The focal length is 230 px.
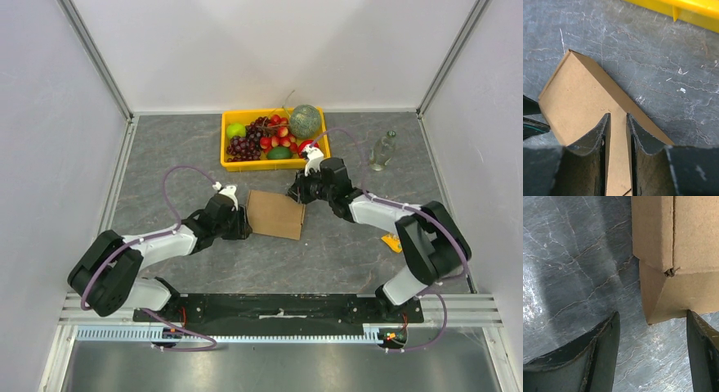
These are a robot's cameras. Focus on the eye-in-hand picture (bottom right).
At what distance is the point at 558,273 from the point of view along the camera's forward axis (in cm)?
14.1

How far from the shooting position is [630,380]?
168 mm

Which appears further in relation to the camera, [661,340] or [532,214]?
[661,340]

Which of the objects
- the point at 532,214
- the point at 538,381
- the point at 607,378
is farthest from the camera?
the point at 532,214

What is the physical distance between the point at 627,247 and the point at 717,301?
68mm

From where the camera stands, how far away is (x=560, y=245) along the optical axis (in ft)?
0.454

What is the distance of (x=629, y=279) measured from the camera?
0.498 feet

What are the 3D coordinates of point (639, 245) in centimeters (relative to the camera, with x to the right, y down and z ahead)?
(1.0, -2.8, 12.8)

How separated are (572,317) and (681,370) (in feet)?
0.312

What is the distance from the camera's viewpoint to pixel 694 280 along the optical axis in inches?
4.30

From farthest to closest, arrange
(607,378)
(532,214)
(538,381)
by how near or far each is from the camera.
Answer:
(532,214), (607,378), (538,381)

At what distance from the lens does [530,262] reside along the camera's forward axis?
0.137 meters

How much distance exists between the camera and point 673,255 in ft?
0.326

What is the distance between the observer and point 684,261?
0.101m

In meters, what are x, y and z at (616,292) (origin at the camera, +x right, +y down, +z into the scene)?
(-0.003, -0.001, 0.152)

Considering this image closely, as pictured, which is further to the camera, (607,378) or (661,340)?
(661,340)

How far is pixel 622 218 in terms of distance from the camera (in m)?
0.142

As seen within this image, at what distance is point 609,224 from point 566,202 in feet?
0.087

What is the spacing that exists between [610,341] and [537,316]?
52 mm

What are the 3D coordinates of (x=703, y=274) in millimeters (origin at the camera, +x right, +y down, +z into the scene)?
(40, -9, 106)

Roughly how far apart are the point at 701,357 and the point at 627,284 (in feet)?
0.234

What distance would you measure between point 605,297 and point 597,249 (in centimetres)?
3.1
